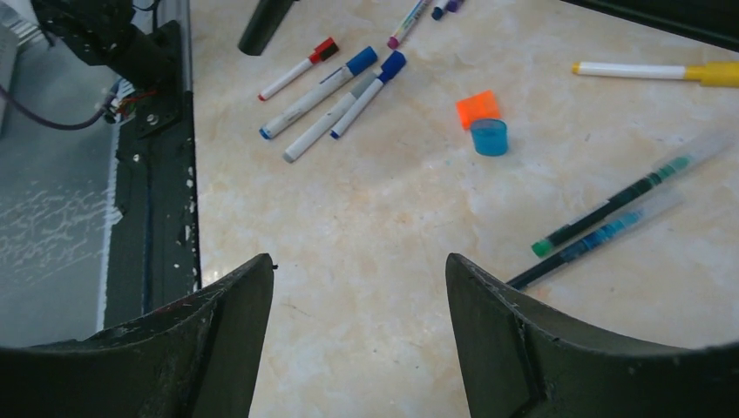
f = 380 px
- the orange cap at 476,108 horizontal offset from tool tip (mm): 92 to the right
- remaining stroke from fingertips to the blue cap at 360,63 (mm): 277
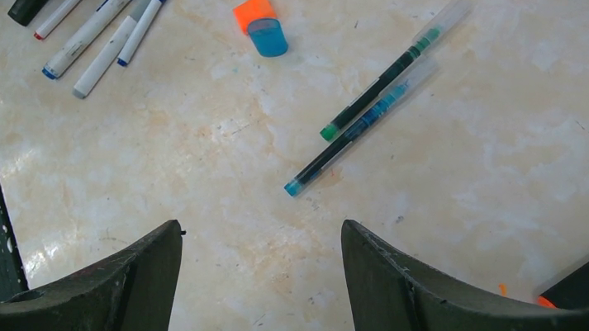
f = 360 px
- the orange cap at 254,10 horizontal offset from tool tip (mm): 9 to the left
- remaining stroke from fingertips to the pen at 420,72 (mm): 147
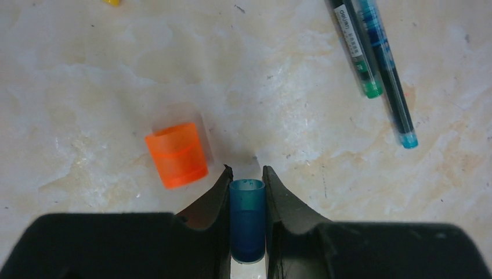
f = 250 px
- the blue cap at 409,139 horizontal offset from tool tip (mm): 109 to the right
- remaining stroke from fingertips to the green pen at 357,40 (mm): 54
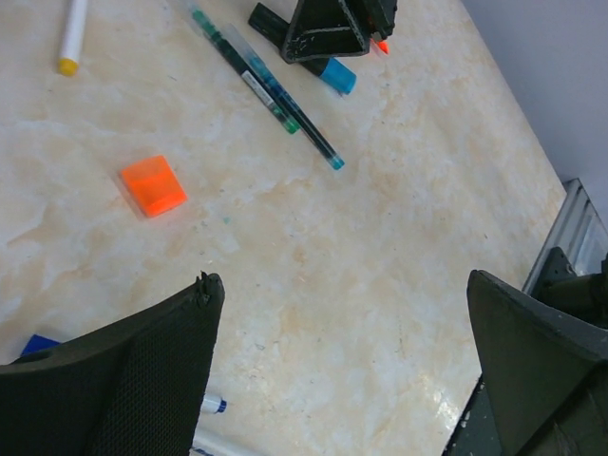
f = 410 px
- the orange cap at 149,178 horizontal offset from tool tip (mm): 116 to the left
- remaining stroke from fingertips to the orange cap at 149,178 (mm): 94
